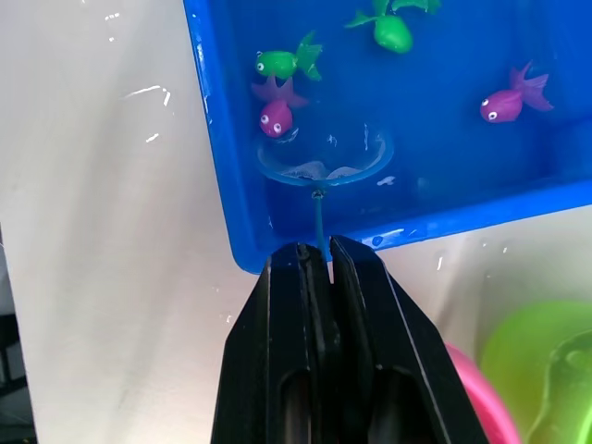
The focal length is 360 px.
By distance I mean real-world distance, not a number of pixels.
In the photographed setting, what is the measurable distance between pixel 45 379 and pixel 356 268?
27.1 centimetres

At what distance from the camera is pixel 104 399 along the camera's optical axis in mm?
243

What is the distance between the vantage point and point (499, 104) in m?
0.197

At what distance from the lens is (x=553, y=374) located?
0.174 meters

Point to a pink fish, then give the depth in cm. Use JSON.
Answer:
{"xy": [274, 116], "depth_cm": 19.3}

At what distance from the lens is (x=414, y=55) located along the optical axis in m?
0.209

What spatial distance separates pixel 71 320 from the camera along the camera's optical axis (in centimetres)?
24.3

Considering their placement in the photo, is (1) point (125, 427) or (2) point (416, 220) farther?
(1) point (125, 427)

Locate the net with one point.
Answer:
[326,153]

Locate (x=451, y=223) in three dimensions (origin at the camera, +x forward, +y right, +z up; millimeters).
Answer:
(161, 70, -2)

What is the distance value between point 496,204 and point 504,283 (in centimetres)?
8.2

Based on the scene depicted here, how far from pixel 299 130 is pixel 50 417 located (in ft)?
0.837

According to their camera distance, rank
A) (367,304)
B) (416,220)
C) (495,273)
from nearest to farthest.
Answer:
(367,304) → (416,220) → (495,273)

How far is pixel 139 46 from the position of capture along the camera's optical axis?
23.9 cm

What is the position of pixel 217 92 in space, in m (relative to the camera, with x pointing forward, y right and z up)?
(0.163, -0.035, 0.057)

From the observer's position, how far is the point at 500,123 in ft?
0.673

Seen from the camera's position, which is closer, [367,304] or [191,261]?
[367,304]

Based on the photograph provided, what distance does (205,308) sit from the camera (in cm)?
23.6

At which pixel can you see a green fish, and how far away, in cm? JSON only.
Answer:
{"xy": [287, 62], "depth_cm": 19.5}

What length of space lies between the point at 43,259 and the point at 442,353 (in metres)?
0.267
